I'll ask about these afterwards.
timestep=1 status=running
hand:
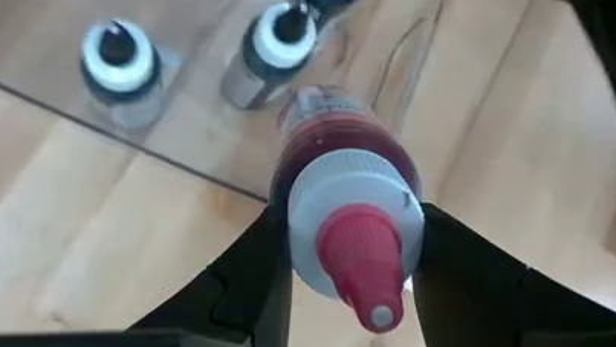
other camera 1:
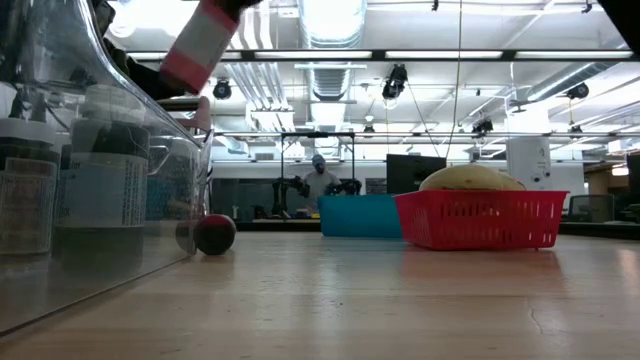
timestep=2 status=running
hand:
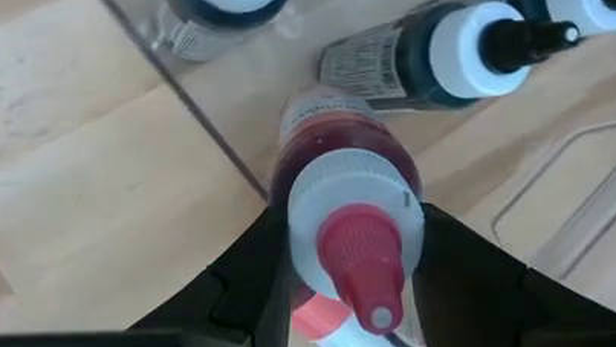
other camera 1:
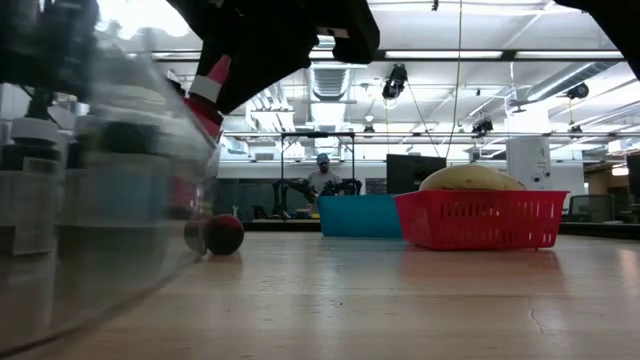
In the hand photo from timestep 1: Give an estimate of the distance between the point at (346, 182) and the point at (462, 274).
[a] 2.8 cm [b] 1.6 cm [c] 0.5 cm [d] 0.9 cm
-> a
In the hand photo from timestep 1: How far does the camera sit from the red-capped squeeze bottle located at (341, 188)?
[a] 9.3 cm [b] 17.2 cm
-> a
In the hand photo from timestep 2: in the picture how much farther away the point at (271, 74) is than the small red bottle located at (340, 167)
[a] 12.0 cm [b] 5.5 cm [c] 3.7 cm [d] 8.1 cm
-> a
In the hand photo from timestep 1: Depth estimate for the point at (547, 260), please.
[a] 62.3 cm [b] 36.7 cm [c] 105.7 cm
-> b
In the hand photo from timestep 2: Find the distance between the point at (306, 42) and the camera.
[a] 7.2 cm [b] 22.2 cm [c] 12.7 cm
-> b
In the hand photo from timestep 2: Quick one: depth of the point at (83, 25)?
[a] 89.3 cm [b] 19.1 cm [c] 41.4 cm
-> b
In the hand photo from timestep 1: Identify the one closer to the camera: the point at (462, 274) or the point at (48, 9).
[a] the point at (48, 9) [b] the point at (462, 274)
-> b
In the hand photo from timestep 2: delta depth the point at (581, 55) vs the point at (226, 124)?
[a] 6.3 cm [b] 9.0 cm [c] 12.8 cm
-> a
